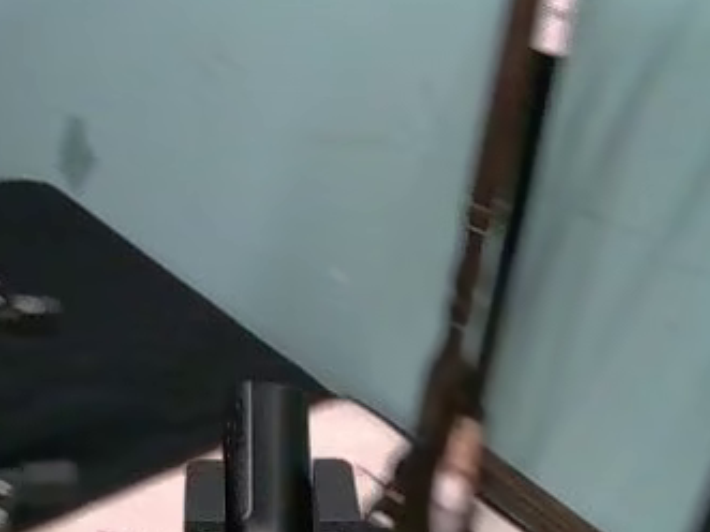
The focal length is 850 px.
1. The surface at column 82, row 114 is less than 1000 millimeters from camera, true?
yep
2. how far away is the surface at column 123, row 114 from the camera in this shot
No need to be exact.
~664 millimeters
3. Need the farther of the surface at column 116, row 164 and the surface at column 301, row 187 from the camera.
the surface at column 116, row 164
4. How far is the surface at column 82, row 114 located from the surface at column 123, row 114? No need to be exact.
~69 millimeters
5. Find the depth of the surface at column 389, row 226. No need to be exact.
~491 millimeters
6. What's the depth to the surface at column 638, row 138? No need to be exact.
~378 millimeters
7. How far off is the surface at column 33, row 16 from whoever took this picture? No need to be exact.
~731 millimeters
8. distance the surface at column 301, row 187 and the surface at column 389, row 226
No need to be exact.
~73 millimeters
